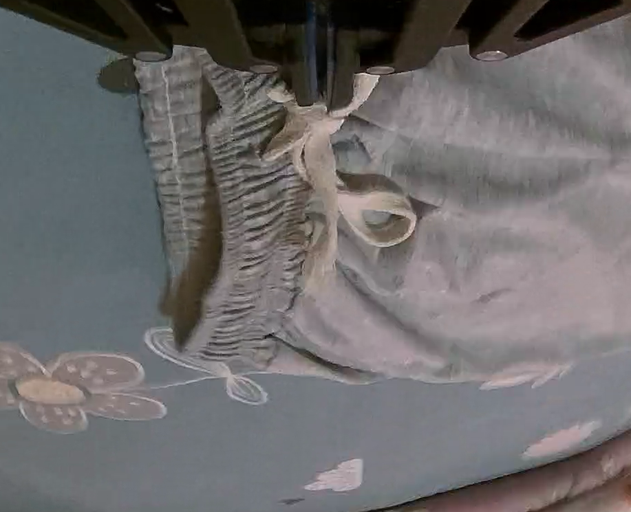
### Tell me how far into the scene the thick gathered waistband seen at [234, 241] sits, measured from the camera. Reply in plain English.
The camera depth at the thick gathered waistband seen at [234, 241] is 18.3 cm.

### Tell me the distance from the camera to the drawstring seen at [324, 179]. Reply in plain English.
By my estimate, the drawstring seen at [324, 179] is 17.1 cm from the camera.

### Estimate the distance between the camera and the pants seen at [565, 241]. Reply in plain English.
In this image, the depth of the pants seen at [565, 241] is roughly 25.3 cm.

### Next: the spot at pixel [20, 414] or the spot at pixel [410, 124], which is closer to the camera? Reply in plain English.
Of the two, the spot at pixel [20, 414] and the spot at pixel [410, 124], the one nearest the camera is the spot at pixel [410, 124].

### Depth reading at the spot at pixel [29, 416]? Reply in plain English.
In this image, the depth of the spot at pixel [29, 416] is roughly 32.9 cm.

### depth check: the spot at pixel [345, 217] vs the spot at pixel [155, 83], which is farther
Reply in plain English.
Between the spot at pixel [345, 217] and the spot at pixel [155, 83], the object deeper in the scene is the spot at pixel [345, 217].

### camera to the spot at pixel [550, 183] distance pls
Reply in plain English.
The estimated depth of the spot at pixel [550, 183] from the camera is 20.6 cm.

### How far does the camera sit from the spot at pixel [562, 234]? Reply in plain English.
The spot at pixel [562, 234] sits 24.7 cm from the camera.

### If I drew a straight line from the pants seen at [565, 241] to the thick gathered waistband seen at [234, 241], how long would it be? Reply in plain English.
Taking depth into account, the pants seen at [565, 241] and the thick gathered waistband seen at [234, 241] are 17.8 cm apart.

